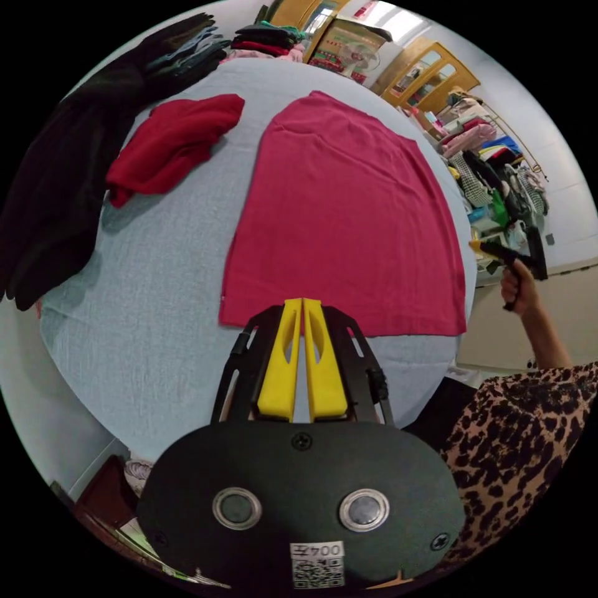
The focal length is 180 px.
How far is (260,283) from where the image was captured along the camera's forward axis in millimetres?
178

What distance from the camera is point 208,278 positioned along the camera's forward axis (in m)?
0.16

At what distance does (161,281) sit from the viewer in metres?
0.15

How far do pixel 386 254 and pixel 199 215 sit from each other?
0.25m

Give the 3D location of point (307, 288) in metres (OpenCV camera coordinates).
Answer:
(0.007, -0.017, 0.193)

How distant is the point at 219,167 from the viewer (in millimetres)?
171

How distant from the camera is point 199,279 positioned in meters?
0.16

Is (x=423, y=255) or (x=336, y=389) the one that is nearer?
(x=336, y=389)

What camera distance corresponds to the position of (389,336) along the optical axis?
0.22 metres

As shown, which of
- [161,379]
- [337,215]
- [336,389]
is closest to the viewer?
[336,389]

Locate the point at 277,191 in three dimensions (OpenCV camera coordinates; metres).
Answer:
(-0.029, -0.138, 0.190)

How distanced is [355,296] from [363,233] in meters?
0.09

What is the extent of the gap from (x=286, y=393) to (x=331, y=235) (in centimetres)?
19.1

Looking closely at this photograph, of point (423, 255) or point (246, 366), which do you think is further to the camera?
point (423, 255)

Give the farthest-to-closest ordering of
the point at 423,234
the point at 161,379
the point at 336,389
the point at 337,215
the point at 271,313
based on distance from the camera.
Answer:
the point at 423,234 → the point at 337,215 → the point at 161,379 → the point at 271,313 → the point at 336,389

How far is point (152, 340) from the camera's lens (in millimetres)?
139

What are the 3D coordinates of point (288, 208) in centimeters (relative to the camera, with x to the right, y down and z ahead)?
(-1.5, -11.4, 19.3)

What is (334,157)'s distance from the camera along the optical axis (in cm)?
22.3

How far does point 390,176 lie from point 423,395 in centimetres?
41.0

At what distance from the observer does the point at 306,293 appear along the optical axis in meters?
0.19

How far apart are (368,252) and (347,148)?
0.681ft

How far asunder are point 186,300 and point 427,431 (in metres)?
0.42

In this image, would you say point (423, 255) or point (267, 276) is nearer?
point (267, 276)
